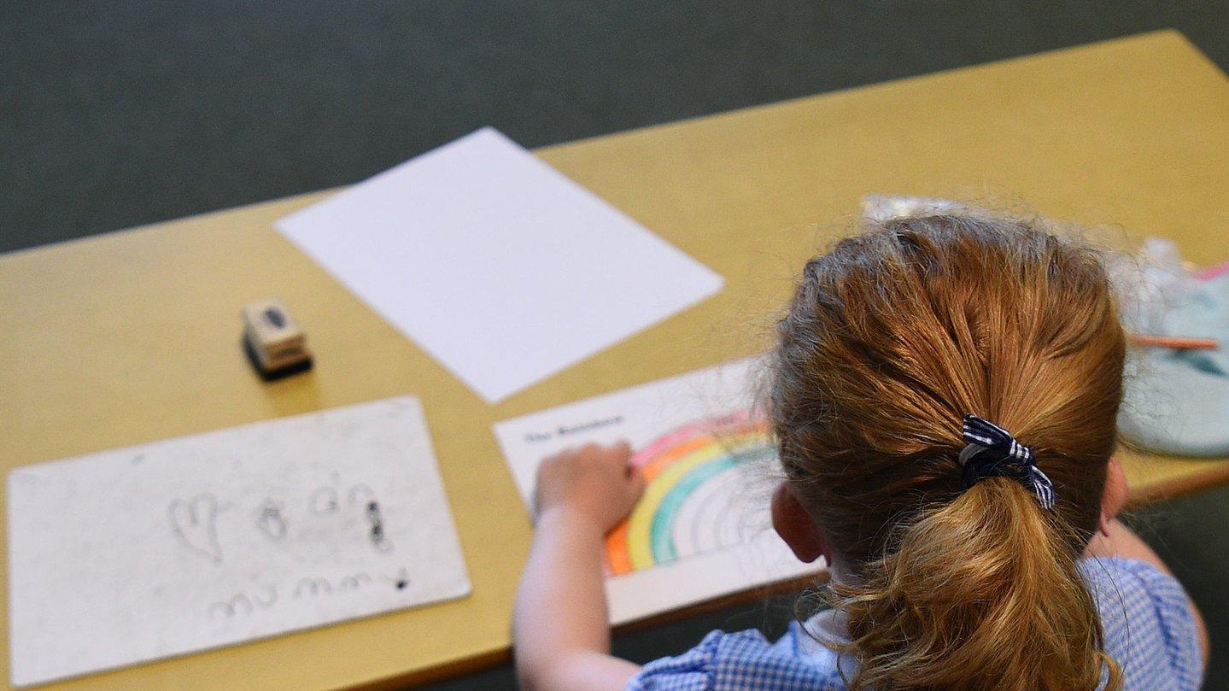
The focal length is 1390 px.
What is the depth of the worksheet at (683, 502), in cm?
109.7
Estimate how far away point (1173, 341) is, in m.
1.171
